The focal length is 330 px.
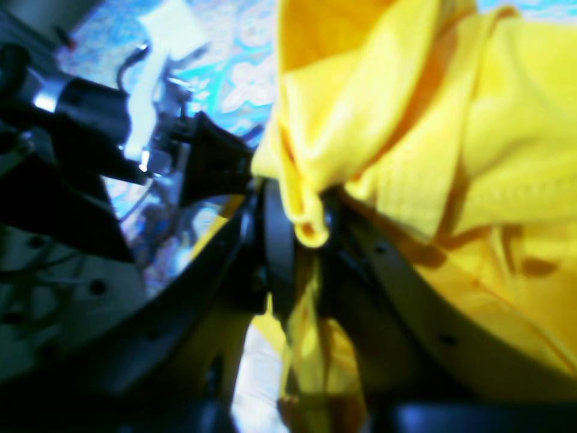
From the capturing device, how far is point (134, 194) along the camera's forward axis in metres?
0.380

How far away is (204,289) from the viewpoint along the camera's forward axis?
0.228ft

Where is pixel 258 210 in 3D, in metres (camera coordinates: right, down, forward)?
(-0.009, -0.002, 0.094)

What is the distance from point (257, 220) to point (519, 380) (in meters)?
0.067

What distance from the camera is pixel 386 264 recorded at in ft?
0.244

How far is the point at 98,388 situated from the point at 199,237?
27.7 centimetres

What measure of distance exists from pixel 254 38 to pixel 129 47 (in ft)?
0.778

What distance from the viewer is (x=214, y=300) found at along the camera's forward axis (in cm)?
6.8

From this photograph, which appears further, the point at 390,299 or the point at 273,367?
the point at 273,367

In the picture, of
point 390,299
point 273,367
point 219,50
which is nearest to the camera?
point 390,299

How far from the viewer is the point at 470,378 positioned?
4.6 cm

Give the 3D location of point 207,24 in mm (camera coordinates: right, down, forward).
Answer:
(-102, -242, 418)

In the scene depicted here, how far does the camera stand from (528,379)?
4.6 cm

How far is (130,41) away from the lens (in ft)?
1.630

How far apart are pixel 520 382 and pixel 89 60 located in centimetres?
66.9

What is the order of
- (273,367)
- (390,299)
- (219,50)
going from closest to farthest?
(390,299), (273,367), (219,50)

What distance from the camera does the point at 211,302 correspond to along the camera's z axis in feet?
0.218

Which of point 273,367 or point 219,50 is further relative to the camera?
point 219,50

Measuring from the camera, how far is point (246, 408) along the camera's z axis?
247 millimetres

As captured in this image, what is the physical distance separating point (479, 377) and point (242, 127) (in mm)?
319

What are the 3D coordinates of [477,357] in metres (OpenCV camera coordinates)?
(0.030, 0.022, 0.050)

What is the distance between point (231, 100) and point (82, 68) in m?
0.352
